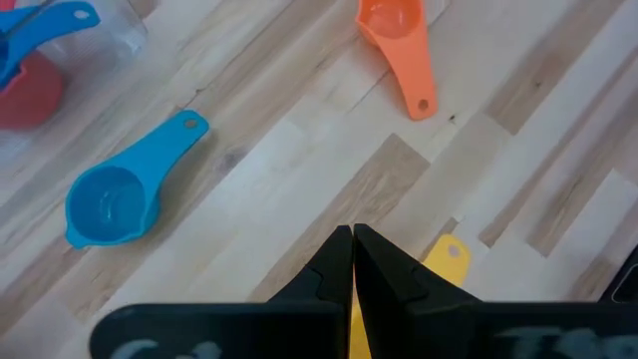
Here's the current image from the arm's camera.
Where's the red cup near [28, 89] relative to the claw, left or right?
Left.
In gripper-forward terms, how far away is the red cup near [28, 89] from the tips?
18.0 cm.
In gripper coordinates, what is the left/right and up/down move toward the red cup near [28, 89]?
25.6 cm left, 3.8 cm up.
